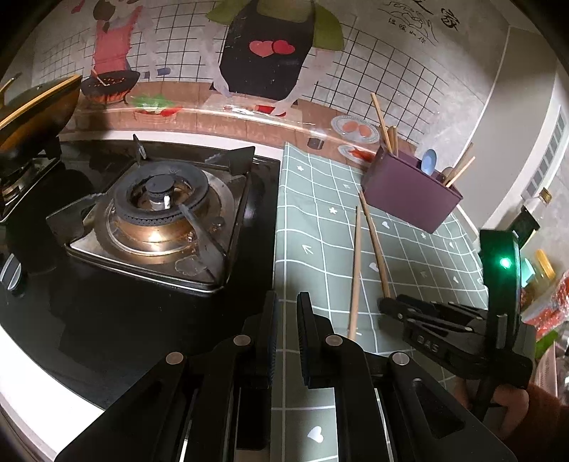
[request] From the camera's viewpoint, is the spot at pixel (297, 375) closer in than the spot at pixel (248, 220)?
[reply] yes
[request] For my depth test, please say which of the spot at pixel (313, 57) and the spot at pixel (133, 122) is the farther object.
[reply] spot at pixel (133, 122)
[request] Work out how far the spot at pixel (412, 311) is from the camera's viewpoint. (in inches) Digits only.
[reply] 6.8
